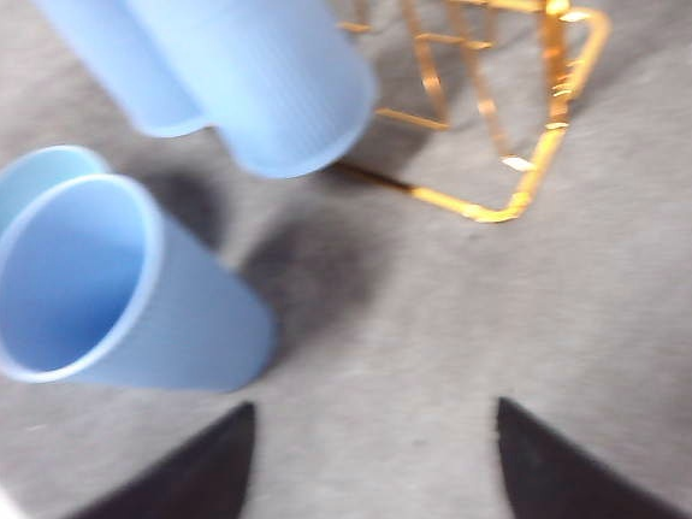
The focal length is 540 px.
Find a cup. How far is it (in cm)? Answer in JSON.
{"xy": [102, 294], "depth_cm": 26.8}
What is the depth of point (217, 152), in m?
0.355
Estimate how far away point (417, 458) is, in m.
0.243
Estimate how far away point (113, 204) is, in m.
0.236
